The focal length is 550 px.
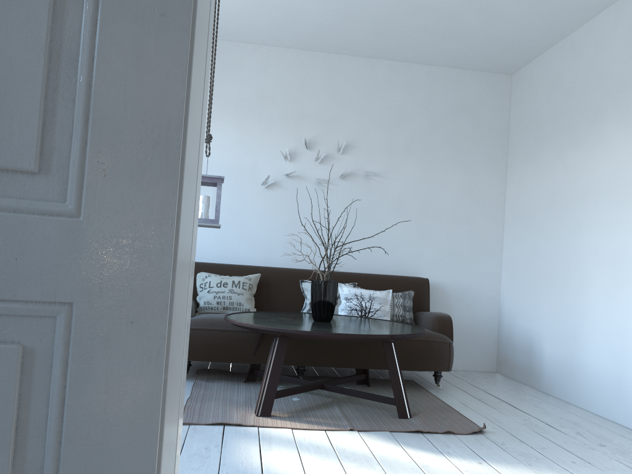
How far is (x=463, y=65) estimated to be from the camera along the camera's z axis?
16.6 ft

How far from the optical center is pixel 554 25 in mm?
4167

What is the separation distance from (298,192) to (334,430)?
8.23 ft

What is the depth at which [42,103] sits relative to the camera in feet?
2.37

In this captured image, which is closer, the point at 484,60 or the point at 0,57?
the point at 0,57

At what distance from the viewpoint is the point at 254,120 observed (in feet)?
16.0

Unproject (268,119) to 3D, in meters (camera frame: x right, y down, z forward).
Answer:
(-0.42, -1.14, 4.88)

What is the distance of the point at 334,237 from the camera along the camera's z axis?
4927mm

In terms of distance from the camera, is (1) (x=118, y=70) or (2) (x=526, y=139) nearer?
(1) (x=118, y=70)

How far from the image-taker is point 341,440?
2.71 meters

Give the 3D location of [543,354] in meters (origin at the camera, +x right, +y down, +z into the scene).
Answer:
(1.80, 0.85, 4.33)

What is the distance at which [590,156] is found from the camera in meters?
3.92

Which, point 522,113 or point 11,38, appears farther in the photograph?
point 522,113

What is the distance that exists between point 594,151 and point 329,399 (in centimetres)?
253

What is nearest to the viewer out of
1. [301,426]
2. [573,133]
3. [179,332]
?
[179,332]

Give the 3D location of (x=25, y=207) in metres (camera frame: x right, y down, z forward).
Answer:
(-0.38, -0.05, 0.72)

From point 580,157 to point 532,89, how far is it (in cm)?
105

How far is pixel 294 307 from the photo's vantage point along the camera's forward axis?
4.56 meters

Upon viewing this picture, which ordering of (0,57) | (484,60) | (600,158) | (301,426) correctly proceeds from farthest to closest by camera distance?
(484,60) > (600,158) > (301,426) > (0,57)

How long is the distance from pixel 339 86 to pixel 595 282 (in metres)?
2.71

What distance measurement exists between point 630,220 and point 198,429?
2.89 m

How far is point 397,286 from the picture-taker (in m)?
4.73

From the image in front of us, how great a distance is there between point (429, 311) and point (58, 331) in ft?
14.0
